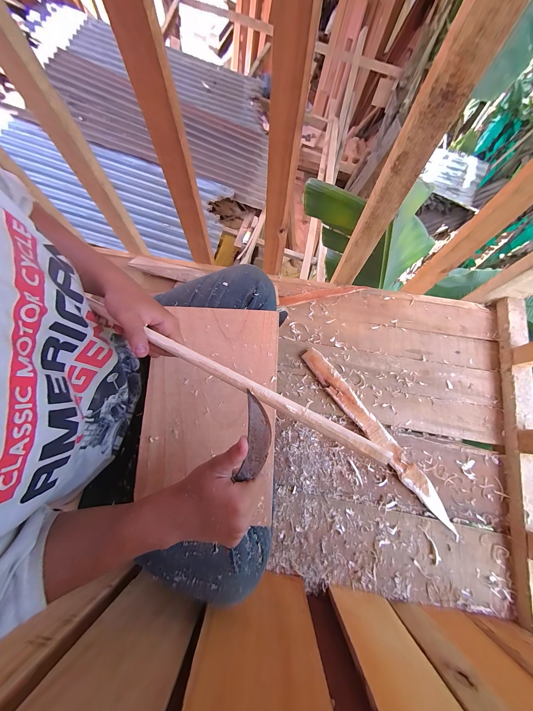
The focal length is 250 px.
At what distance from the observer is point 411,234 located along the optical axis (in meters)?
1.08

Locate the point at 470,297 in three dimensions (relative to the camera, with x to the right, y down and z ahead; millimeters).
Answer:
(595, -169, 732)

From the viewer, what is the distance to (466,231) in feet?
1.63

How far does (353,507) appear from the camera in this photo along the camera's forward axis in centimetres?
55.8

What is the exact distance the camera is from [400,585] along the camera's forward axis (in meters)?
0.51

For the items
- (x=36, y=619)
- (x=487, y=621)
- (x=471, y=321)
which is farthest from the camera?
(x=471, y=321)

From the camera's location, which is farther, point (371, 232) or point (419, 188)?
point (419, 188)

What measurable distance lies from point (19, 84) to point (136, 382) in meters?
0.50

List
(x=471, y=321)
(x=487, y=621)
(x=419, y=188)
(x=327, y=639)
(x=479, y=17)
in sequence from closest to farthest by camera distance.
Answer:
1. (x=479, y=17)
2. (x=327, y=639)
3. (x=487, y=621)
4. (x=471, y=321)
5. (x=419, y=188)

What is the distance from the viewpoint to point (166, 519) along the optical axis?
0.851 ft

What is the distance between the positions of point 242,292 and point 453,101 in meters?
0.38

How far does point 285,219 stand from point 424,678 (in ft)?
2.59

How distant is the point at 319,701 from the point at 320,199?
1.11 metres

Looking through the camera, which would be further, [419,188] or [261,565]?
[419,188]

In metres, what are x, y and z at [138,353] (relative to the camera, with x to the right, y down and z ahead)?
(-0.144, -0.002, 0.281)

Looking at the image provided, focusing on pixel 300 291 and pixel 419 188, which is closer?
pixel 300 291

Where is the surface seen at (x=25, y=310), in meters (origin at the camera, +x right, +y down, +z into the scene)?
(-0.211, -0.040, 0.220)

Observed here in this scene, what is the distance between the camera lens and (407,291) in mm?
711

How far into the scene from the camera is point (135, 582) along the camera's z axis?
442 mm

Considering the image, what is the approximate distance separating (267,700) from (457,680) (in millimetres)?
269

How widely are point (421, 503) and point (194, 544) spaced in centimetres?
49.7

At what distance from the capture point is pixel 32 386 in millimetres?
225

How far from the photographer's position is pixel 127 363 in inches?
16.69
